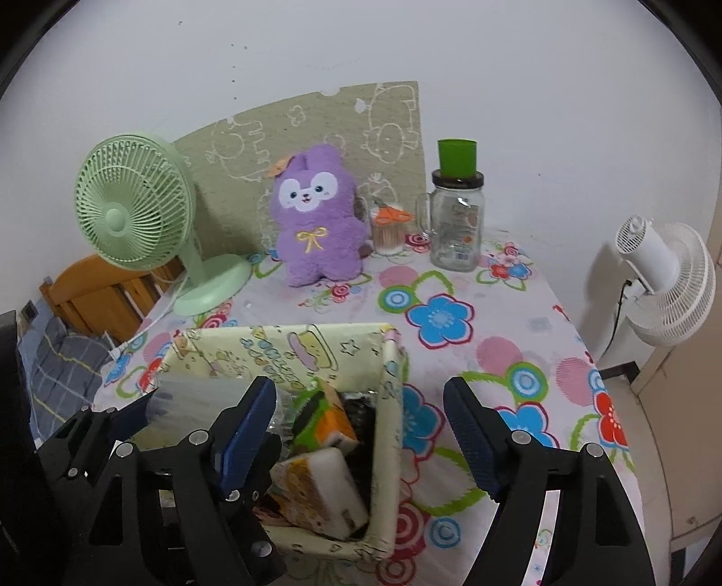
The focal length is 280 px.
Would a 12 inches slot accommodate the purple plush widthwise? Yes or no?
Yes.
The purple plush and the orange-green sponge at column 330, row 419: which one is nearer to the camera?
The orange-green sponge.
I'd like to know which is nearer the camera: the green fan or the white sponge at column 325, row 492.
The white sponge.
